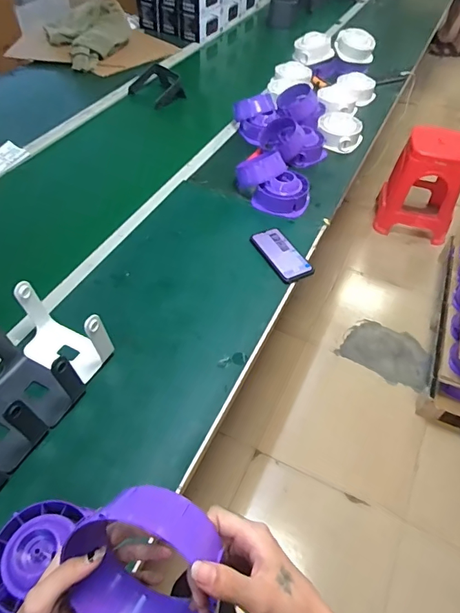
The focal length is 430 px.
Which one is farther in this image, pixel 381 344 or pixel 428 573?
pixel 381 344

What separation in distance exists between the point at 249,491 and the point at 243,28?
2256 mm

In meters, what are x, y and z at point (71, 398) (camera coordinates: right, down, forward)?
(-0.265, 0.154, 0.726)

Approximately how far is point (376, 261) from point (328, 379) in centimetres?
75.3

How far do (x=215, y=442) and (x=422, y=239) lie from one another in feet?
5.216

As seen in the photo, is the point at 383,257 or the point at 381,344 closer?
the point at 381,344

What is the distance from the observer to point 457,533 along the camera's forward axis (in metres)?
1.384

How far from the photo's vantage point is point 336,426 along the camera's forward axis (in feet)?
5.338

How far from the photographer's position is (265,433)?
5.072 feet

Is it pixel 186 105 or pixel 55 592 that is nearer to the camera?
pixel 55 592

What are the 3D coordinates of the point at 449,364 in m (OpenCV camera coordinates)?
(0.725, 0.191, 1.430)

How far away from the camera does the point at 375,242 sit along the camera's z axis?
7.490 ft

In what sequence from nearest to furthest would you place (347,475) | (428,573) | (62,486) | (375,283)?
1. (62,486)
2. (428,573)
3. (347,475)
4. (375,283)

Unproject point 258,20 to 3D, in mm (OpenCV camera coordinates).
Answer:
(157, -1566, 2377)

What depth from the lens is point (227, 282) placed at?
3.066ft

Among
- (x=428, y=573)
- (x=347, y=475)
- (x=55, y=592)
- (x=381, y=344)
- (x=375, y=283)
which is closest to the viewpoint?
(x=55, y=592)

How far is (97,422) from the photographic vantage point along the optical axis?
2.365ft

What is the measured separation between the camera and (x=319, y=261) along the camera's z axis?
6.814 feet

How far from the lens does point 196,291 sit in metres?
0.915

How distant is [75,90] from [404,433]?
175.1 cm

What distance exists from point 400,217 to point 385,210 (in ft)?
0.315

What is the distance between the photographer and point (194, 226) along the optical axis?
1026mm

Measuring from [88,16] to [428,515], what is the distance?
2225 mm
